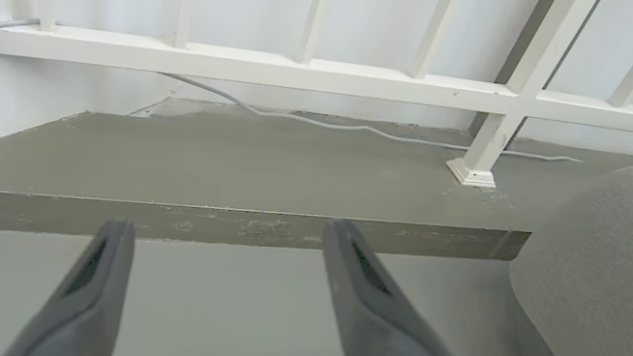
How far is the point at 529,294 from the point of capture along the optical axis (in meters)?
0.673

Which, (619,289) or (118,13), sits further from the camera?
(118,13)

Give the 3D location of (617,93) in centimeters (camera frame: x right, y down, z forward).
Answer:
(52.8, -14.9, 96.8)

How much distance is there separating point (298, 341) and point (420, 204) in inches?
13.57

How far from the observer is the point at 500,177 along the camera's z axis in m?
1.021

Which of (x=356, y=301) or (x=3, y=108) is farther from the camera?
(x=3, y=108)

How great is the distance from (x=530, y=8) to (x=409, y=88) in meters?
0.367

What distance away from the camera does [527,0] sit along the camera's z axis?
1006 millimetres

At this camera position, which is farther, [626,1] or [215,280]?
[626,1]

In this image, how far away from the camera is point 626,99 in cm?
95.3

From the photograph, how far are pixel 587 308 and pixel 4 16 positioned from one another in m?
0.836

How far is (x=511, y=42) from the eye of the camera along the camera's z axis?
104.0cm

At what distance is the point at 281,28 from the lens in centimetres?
96.5

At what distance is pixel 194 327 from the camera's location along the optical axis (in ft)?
2.016

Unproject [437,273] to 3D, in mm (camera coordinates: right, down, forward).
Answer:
(196, 160, 841)

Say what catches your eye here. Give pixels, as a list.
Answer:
- thin cable (329,125)

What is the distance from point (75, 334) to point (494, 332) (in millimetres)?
790

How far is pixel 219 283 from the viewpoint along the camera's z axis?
2.246 feet
